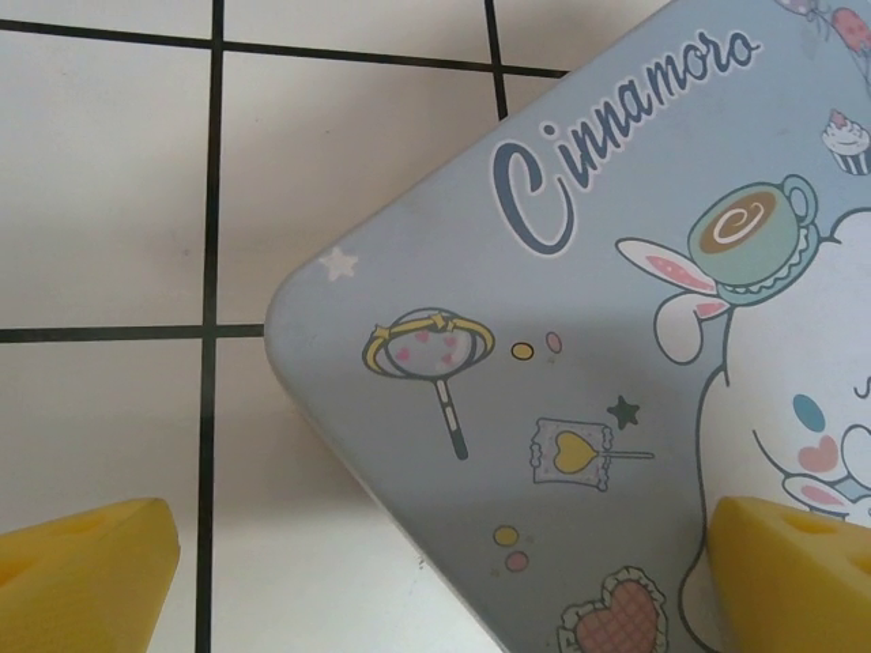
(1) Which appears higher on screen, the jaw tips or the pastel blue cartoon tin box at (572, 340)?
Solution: In the camera image, the pastel blue cartoon tin box at (572, 340) appears higher than the jaw tips.
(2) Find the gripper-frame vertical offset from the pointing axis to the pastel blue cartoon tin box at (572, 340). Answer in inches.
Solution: Shift 1.1 inches up.
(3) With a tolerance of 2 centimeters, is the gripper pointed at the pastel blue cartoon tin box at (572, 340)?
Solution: No.
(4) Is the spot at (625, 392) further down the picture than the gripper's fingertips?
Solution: No.
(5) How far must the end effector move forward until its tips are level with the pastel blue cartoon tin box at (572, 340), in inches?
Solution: Looks like 0.6 inches.
